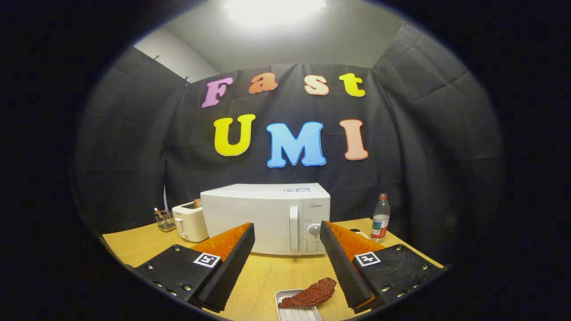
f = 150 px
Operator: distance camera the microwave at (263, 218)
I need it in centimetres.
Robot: Depth: 35.6 cm.
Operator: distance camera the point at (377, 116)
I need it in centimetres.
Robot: Depth: 78.0 cm.
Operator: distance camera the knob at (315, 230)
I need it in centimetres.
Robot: Depth: 34.3 cm.
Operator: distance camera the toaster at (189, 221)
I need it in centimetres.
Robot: Depth: 37.4 cm.
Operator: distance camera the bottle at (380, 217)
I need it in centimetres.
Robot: Depth: 36.6 cm.
